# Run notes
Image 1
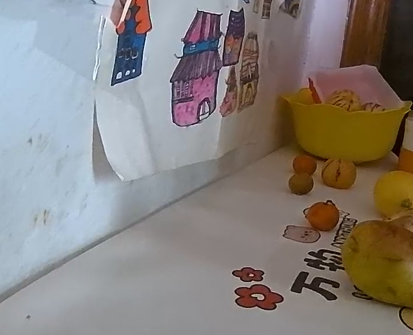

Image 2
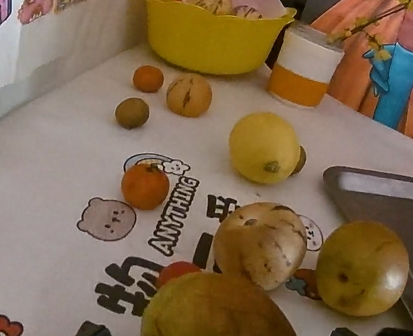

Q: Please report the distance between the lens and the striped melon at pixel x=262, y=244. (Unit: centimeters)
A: 18
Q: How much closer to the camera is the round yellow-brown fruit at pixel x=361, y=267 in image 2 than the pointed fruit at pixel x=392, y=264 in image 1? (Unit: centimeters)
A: 5
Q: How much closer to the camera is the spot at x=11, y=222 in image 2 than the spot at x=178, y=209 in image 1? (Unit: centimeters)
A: 20
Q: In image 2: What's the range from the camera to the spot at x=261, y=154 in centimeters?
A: 28
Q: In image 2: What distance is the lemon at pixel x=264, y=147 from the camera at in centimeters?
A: 28
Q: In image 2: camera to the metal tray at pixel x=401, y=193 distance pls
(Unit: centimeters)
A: 36
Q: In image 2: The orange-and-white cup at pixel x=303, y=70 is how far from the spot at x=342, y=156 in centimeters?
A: 13
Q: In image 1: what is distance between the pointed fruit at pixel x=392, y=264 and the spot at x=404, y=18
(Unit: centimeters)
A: 85
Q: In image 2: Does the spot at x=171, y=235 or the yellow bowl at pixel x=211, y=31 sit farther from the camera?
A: yellow bowl at pixel x=211, y=31
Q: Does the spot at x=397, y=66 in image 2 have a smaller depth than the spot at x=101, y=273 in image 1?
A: No
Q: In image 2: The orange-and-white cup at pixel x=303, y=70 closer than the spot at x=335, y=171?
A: No
